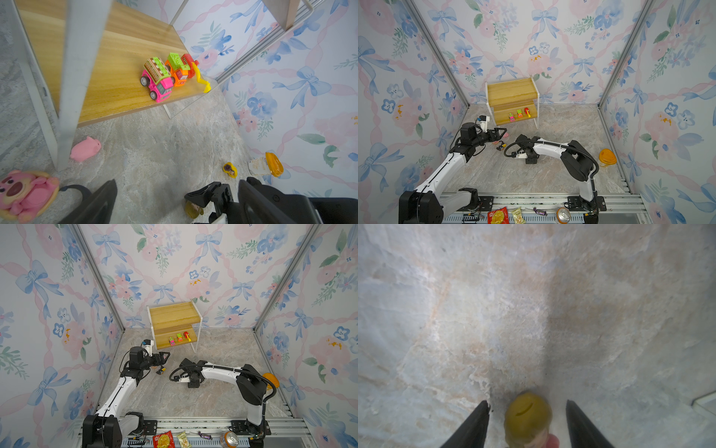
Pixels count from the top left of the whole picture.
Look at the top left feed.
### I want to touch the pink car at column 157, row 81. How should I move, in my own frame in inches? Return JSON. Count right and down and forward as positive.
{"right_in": -0.9, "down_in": -2.0, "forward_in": 4.0}

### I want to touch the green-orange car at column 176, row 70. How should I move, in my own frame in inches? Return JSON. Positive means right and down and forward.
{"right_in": 0.2, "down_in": -2.2, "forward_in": 6.3}

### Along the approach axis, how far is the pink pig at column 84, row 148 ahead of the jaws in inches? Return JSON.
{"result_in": 4.4}

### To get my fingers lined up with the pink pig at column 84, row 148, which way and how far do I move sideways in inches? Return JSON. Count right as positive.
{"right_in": -6.2}

